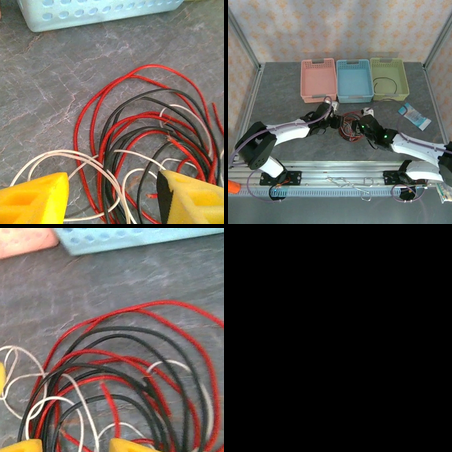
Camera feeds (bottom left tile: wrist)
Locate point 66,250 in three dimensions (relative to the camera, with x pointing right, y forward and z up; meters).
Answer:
(-0.049, 0.281, 0.097)

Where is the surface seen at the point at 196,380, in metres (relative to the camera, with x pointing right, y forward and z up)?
(0.056, 0.183, -0.028)

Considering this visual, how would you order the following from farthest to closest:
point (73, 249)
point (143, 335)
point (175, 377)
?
point (73, 249), point (143, 335), point (175, 377)

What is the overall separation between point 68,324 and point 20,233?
0.375 feet

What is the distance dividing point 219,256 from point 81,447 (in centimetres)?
18.5

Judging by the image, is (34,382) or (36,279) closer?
(34,382)

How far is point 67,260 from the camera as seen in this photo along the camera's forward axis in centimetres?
27.4

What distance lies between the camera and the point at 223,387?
0.607ft

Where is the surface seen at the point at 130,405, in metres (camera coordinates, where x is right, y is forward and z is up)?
(0.013, 0.196, -0.049)

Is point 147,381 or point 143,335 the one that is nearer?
point 147,381

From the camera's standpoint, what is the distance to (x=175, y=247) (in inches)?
9.55

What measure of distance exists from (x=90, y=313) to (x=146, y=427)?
0.363 ft

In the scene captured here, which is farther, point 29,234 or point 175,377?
point 29,234

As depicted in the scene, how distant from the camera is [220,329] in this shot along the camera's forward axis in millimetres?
202

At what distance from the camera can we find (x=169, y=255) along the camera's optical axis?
0.241 m

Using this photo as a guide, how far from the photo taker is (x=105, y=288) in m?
0.246

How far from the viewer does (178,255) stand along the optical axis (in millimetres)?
238

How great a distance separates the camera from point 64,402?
21.1 centimetres

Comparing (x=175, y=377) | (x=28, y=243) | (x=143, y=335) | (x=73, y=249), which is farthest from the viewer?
(x=28, y=243)

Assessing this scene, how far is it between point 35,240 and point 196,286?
17.1cm

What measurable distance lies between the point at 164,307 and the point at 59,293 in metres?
0.104

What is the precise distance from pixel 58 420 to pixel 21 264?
7.54 inches

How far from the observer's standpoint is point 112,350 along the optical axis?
21.8cm
